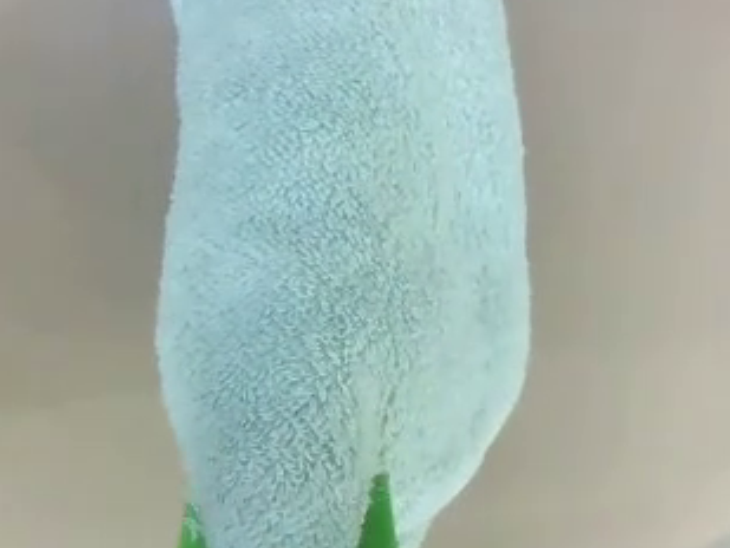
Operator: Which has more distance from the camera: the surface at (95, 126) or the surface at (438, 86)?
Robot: The surface at (95, 126)
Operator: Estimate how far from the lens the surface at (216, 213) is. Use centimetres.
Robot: Approx. 13.9 centimeters
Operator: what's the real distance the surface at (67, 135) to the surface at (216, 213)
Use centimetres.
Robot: Approx. 14.5 centimeters
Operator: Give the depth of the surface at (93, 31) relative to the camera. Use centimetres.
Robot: Approx. 25.4 centimeters
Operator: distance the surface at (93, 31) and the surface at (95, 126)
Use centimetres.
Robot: Approx. 3.0 centimeters
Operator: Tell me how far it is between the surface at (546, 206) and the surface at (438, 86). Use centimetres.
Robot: Approx. 12.5 centimeters
